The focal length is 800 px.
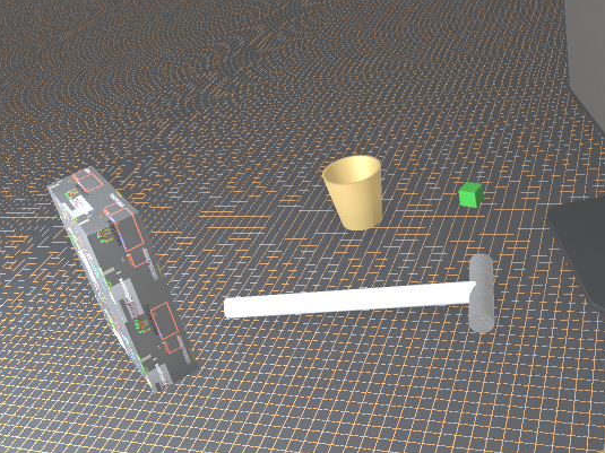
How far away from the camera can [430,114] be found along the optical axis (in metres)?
1.34

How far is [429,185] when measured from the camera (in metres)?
1.15

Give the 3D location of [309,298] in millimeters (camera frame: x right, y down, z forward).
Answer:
(8, 85, 942)

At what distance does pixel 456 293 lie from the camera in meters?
0.89

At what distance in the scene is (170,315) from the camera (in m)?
0.87

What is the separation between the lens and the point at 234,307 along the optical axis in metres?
0.97

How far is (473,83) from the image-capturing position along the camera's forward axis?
1411 millimetres

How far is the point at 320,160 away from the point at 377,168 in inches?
8.84

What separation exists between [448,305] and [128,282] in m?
0.36

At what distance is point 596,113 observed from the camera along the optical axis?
97.6cm

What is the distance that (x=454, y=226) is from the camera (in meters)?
1.04

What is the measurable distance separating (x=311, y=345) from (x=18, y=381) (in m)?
0.37

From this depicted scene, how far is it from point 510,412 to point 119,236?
0.42m

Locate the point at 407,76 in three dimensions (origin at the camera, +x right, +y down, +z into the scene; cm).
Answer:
(19.8, -28.3, 150.4)

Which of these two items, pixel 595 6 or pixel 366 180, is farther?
pixel 366 180
